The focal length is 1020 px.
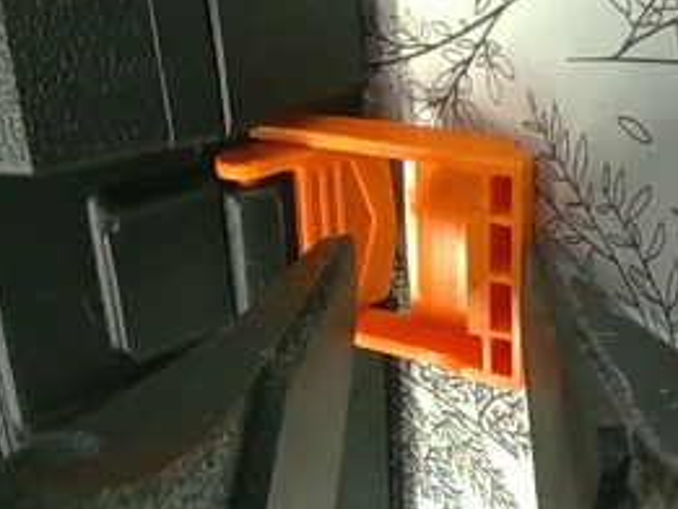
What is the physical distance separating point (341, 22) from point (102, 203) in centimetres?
4.6

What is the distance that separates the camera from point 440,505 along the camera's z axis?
0.657 ft

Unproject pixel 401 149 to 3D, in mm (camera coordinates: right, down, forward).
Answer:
(9, -15, 147)

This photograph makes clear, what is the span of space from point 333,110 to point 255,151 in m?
0.016

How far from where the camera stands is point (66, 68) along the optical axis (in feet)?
0.450

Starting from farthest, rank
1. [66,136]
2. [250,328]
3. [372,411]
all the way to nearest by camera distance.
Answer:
[372,411], [66,136], [250,328]

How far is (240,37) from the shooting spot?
0.147 m

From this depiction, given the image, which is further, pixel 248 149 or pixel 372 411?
pixel 372 411

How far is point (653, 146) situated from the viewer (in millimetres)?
127

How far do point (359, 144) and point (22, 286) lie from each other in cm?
5.3

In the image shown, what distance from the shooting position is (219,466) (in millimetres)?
74

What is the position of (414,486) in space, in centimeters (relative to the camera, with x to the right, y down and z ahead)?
(1.5, 4.5, 20.5)

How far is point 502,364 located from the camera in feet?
0.502

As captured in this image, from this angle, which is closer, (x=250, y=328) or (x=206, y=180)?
(x=250, y=328)

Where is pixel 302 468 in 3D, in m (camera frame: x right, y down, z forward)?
(-0.003, 0.019, 0.095)

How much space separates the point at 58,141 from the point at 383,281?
0.057 m

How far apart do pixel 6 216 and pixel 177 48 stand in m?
0.034

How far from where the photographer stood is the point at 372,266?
0.166 m

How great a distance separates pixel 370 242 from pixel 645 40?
0.059m

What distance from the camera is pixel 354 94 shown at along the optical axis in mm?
167

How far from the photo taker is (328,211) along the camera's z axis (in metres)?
0.160

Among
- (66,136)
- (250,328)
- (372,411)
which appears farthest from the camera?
(372,411)
